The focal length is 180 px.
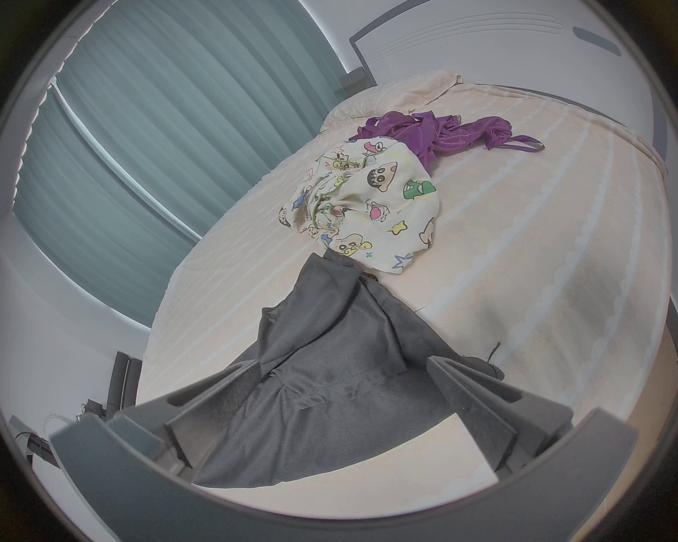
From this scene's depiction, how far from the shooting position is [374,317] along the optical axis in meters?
0.186

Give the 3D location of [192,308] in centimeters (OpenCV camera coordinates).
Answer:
(-49.4, 12.7, 51.1)

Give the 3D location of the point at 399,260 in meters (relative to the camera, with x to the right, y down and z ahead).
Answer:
(0.066, -0.012, 0.195)

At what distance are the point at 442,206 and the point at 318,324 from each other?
0.235 m

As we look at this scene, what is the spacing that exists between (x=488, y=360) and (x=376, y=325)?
0.366 ft

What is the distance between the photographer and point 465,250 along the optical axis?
18.6 centimetres

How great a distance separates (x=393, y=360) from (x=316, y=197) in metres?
0.283

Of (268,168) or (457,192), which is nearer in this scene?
(457,192)

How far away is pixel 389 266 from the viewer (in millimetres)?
201

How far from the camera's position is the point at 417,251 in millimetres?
219

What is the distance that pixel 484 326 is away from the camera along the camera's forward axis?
13.9cm

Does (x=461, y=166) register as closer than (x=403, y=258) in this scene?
No

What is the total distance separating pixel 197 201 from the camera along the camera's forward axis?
1.172m

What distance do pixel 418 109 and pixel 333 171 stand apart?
527mm

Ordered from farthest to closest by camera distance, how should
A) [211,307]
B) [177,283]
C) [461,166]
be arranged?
[177,283] → [211,307] → [461,166]

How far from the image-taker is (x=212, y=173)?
1.107 metres

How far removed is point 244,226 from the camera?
63.8cm

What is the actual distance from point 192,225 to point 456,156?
175.8 centimetres

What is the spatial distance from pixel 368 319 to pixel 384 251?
7.9 centimetres

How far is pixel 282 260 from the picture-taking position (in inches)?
14.24

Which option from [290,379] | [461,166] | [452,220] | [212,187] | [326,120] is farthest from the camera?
[212,187]

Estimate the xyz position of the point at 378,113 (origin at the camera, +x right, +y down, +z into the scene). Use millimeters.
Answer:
(148, -591, 550)

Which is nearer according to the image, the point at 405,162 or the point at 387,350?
the point at 387,350
